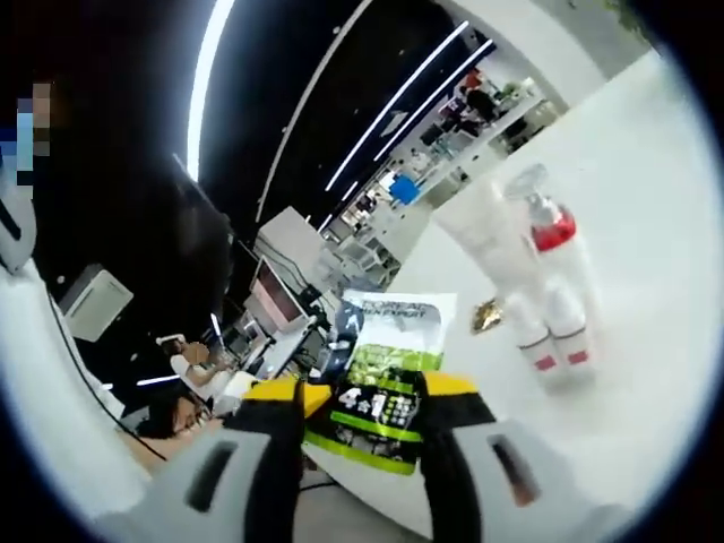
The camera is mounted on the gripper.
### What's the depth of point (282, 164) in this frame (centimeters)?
approximately 353.3 cm

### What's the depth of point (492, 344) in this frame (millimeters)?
approximately 259 mm

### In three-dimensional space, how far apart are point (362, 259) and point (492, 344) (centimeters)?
approximately 350.6 cm

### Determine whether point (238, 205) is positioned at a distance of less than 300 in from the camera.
yes

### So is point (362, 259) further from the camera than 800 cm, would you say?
no

